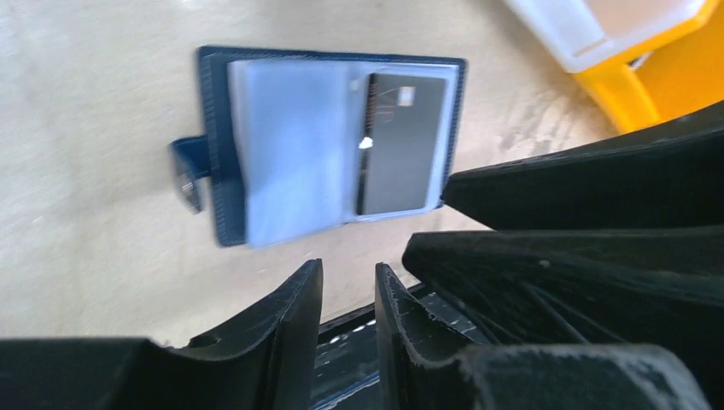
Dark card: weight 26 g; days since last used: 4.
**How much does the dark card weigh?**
26 g

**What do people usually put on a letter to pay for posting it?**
A postage stamp

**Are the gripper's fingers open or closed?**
The gripper is open, with a gap between its fingers.

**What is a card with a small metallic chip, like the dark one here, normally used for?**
Making payments

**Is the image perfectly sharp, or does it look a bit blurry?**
It looks a bit blurry, especially on the objects lying on the pale surface.

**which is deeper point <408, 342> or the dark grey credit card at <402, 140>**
The dark grey credit card at <402, 140>

